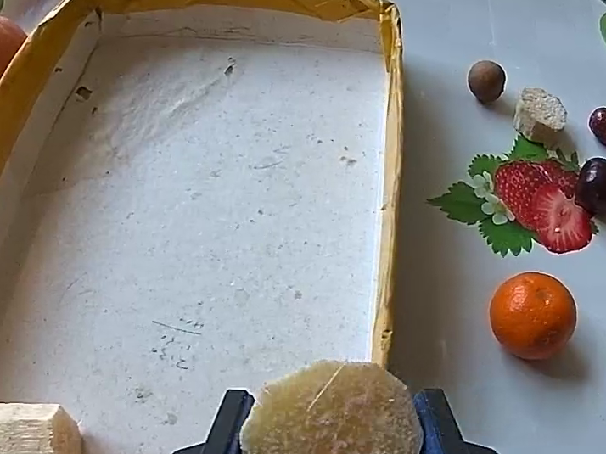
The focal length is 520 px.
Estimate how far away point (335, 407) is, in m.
0.100
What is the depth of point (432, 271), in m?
0.229
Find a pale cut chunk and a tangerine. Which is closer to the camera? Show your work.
Pale cut chunk: at (332, 439), depth ≈ 9.9 cm
Tangerine: at (530, 308), depth ≈ 19.2 cm
Comparison: 9.9 < 19.2
Answer: pale cut chunk
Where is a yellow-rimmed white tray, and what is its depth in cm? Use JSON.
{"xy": [167, 221], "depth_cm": 23.4}
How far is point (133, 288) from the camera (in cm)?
21.8
